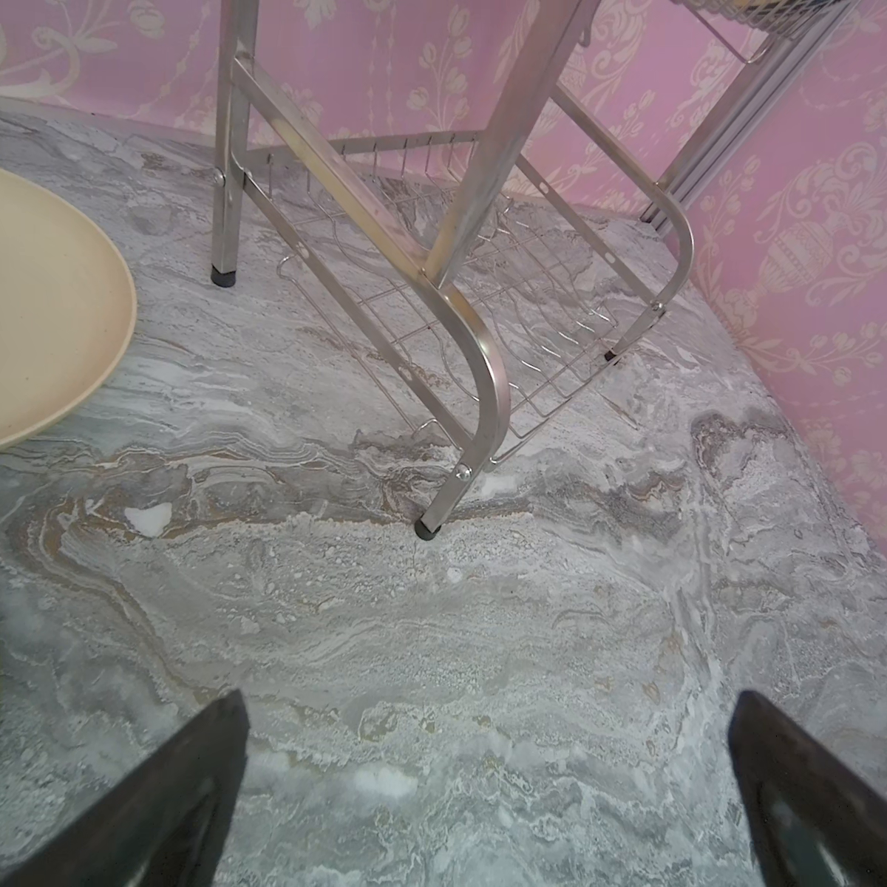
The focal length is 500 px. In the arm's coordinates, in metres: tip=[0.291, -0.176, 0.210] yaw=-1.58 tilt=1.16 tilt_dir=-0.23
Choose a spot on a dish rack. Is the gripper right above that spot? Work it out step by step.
Dish rack: pixel (491, 368)
Spot straight below the gripper: (289, 793)
Error right in the image ≈ 0.033 m
Error up in the image ≈ 0.149 m
Image right, in the arm's axes = (cos(yaw), sin(yaw)) = (cos(-1.58), sin(-1.58)) = (-0.009, -1.000)
Image up, in the arm's axes = (-sin(yaw), cos(yaw)) = (1.000, -0.009)
Move = error right × image right + error up × image up = 0.033 × (-0.009, -1.000) + 0.149 × (1.000, -0.009) = (0.149, -0.034) m
New position = tip + move = (0.291, -0.176) + (0.149, -0.034) = (0.440, -0.210) m
Length of the move = √(0.149² + (-0.034)²) = 0.153 m
Lined up (within 0.02 m)? 0.153 ≥ 0.02, so no
